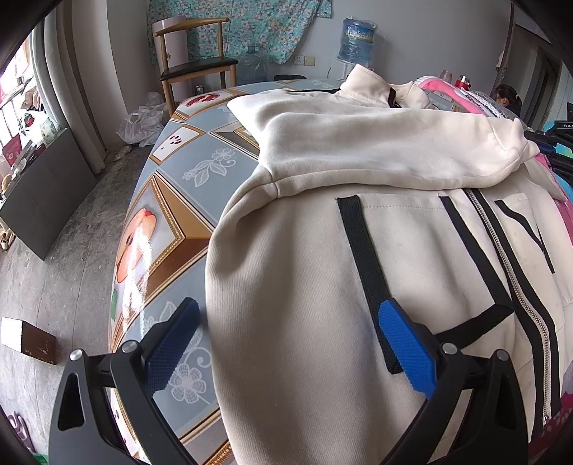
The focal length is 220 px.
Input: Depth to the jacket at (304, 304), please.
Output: 11.4 centimeters
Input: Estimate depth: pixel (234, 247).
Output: 12.7 centimeters
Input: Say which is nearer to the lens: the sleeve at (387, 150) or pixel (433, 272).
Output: pixel (433, 272)
